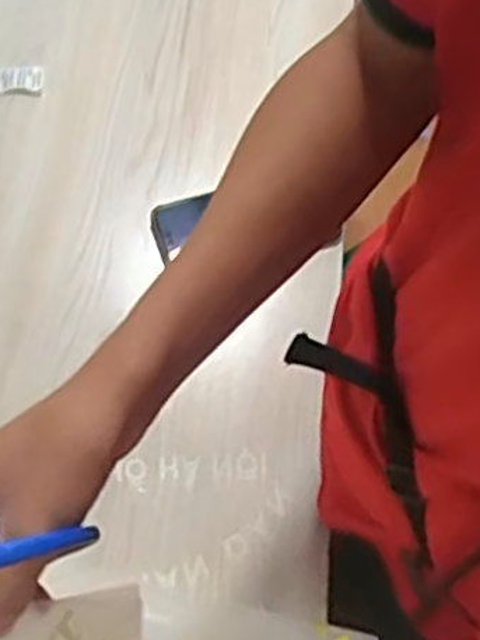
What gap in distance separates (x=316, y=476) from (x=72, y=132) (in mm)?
421

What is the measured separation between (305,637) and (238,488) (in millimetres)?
119

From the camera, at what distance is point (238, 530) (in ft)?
2.271

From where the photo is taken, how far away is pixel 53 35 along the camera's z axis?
89.3 cm

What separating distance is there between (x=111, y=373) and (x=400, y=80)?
0.212 m

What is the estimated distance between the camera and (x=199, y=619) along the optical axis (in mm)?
651

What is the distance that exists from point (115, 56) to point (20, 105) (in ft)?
0.389

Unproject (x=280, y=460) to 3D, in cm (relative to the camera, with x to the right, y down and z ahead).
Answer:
(3.0, 10.9, 71.8)

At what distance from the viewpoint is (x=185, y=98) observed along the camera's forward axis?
2.934 ft

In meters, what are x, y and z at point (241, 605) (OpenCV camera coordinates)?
(-0.002, 0.201, 0.658)

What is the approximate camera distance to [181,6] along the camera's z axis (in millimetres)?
921

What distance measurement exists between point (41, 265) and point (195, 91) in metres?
0.249

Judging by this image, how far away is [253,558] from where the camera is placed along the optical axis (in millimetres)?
681

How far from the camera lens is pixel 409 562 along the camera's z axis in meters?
0.592

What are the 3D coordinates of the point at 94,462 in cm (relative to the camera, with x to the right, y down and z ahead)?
(-6.8, 6.6, 41.0)

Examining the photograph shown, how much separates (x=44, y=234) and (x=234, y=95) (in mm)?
253

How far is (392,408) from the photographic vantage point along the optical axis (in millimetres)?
560

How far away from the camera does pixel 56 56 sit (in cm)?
88.5
